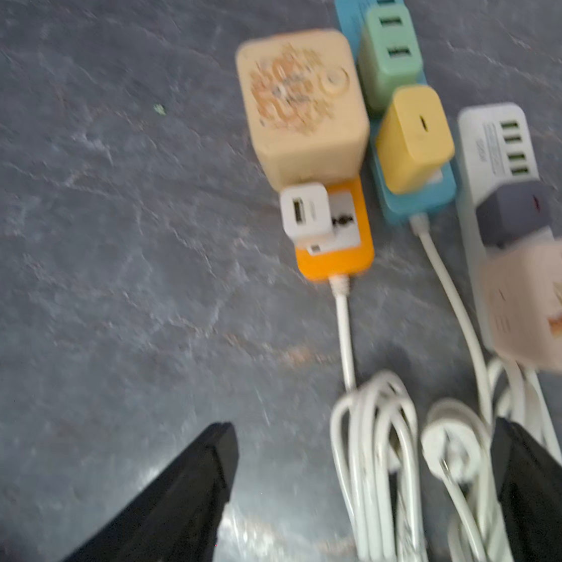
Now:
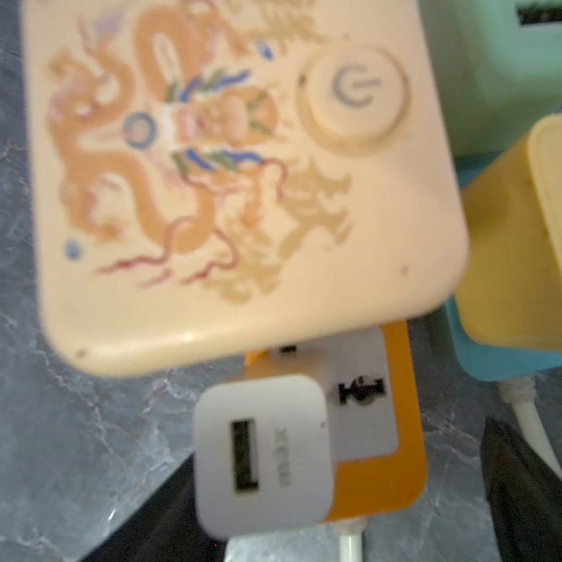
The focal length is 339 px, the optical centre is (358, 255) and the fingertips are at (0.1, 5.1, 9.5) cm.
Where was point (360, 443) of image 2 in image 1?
[343, 242]
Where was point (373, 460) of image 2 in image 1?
[349, 248]
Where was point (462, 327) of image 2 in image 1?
[387, 188]
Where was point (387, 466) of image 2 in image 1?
[355, 251]
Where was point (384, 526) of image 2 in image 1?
[359, 303]
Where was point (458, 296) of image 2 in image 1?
[384, 173]
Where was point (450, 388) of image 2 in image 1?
[389, 235]
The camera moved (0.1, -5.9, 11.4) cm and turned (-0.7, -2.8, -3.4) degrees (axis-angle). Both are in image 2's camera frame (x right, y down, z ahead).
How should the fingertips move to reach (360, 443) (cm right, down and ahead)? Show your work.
Match in image 1: (343, 242)
Lens distortion: small, but non-square pixels can throw off triangulation
Estimated depth ≈ 9.0 cm
Right of the camera ≈ 0.1 cm
Down from the camera ≈ 4.7 cm
Offset = (right, down, depth) − fingertips = (0.1, 4.7, 9.0) − (0.1, 5.1, 9.5) = (0.0, -0.4, -0.5) cm
Is that point where the fingertips would close? yes
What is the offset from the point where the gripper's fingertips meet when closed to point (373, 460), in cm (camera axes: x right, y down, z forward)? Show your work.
Match in image 1: (349, 248)
Lens distortion: small
Without the rotation = (349, 248) rotated by (0.7, 2.8, 3.4) degrees = (366, 244)
Disparity in y = 244 − 460 = -216 px
Pixels from centre = 244 − 255 = -11 px
Depth = (focal length × move down − pixels from centre × move ahead) / disparity = (339 × (-5.9) − (-11) × 11.4) / (-216) = (-2000.1 − (-125.4)) / (-216) = -1874.7 / (-216) = 8.7 cm
Right of the camera ≈ 0.4 cm
Down from the camera ≈ 4.9 cm
Offset = (right, down, depth) − fingertips = (0.4, 4.9, 8.7) − (0.1, 5.1, 9.5) = (0.3, -0.2, -0.8) cm
Is that point where the fingertips would close? yes
